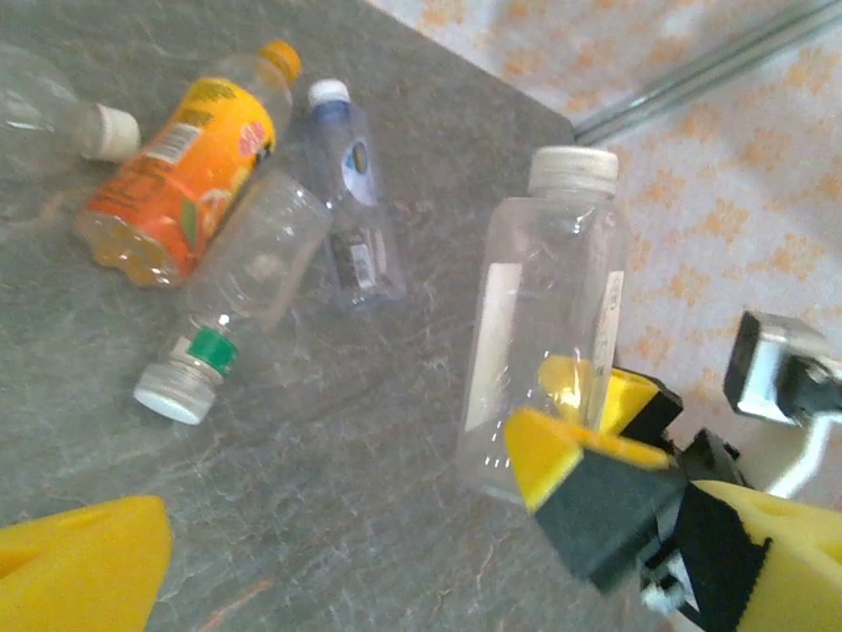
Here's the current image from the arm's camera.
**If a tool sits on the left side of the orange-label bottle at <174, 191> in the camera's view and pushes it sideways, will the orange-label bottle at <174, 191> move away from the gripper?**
no

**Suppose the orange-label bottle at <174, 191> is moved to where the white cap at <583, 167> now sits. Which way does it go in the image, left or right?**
right

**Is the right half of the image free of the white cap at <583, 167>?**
no

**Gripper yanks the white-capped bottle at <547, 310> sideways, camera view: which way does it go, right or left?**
left

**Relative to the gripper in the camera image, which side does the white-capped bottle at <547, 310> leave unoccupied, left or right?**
left

